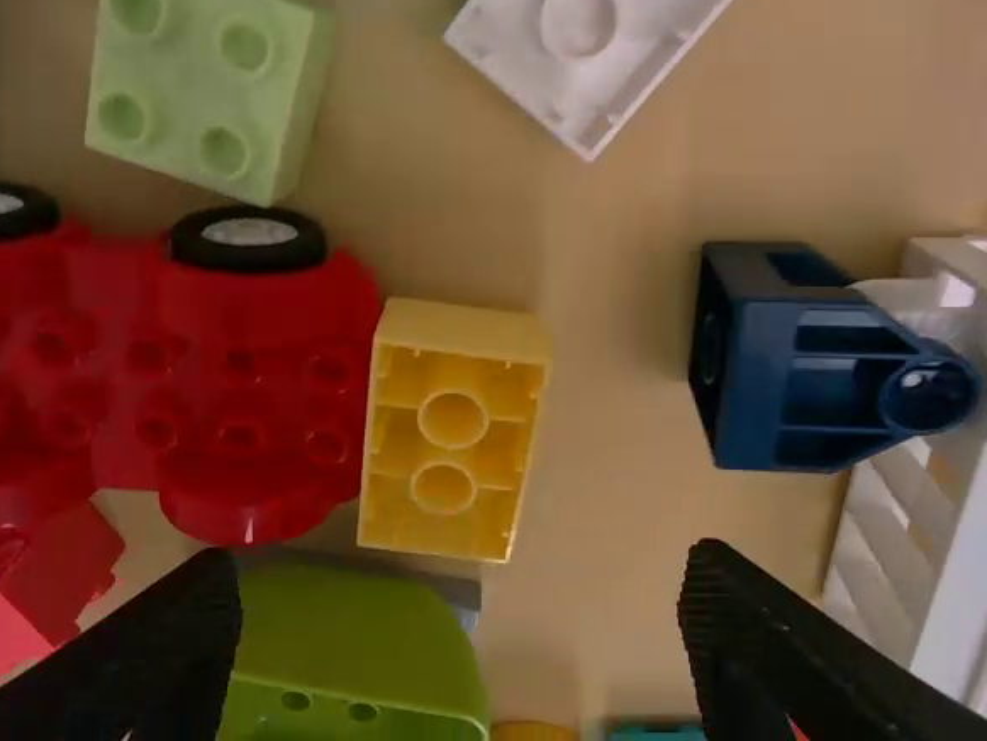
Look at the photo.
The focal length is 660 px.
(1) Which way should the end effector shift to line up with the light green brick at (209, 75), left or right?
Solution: From what I can see, left.
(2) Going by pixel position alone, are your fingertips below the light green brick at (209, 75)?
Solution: Yes.
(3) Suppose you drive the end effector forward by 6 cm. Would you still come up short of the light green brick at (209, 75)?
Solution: no
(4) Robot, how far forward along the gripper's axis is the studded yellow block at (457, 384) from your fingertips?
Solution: The studded yellow block at (457, 384) is 3.4 cm ahead.
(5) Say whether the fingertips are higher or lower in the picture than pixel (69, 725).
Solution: The fingertips are higher in the picture.
